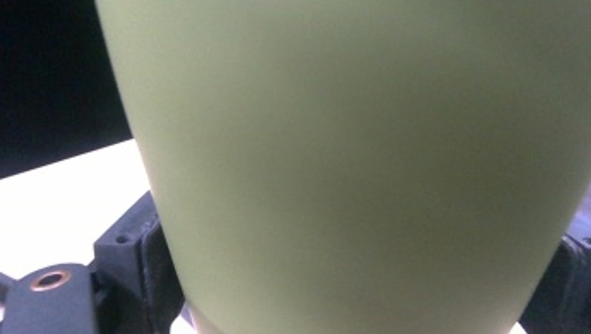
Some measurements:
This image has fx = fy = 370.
Question: Depth check: which is nearer the camera, point 21,184 or point 158,240?
a) point 158,240 b) point 21,184
Answer: a) point 158,240

Question: Camera-to-point 60,247 range?
a) 37.3cm b) 5.5cm c) 10.4cm d) 19.7cm
Answer: a) 37.3cm

Question: Point 77,175 and point 569,322: which one is nearer to the camera?
a) point 569,322 b) point 77,175
Answer: a) point 569,322

Question: Along the viewing direction, how far away is point 65,286?
a) 13.3cm b) 6.1cm
Answer: b) 6.1cm

Question: Report the depth value at point 24,184.
a) 70.2cm b) 46.1cm c) 30.3cm
Answer: b) 46.1cm

